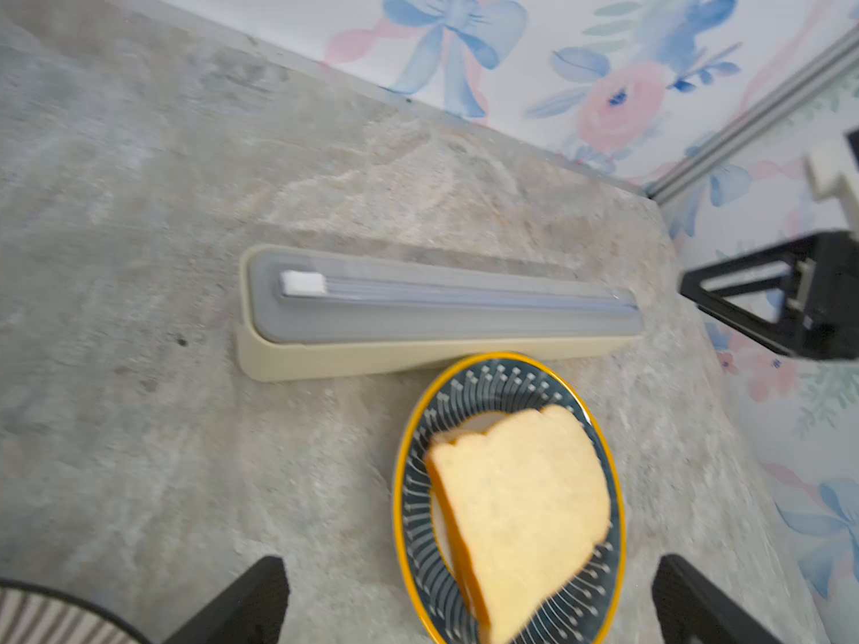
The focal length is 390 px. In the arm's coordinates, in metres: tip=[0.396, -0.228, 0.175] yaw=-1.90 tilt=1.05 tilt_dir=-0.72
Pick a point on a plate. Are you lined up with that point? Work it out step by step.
Plate: at (490, 386)
Going straight down, the gripper lands at: (313, 561)
Offset right in the picture ≈ 0.108 m
Offset up in the picture ≈ 0.114 m
Picture right, in the arm's axes = (cos(yaw), sin(yaw)) = (cos(-1.90), sin(-1.90)) = (-0.323, -0.946)
Picture up, in the arm's axes = (-sin(yaw), cos(yaw)) = (0.946, -0.323)
Move = offset right × picture right + offset up × picture up = 0.108 × (-0.323, -0.946) + 0.114 × (0.946, -0.323) = (0.073, -0.139) m
Target = tip + move = (0.396, -0.228) + (0.073, -0.139) = (0.469, -0.367) m
Distance to move = √(0.073² + (-0.139)²) = 0.157 m
Lined up (within 0.02 m)? 0.157 ≥ 0.02, so no
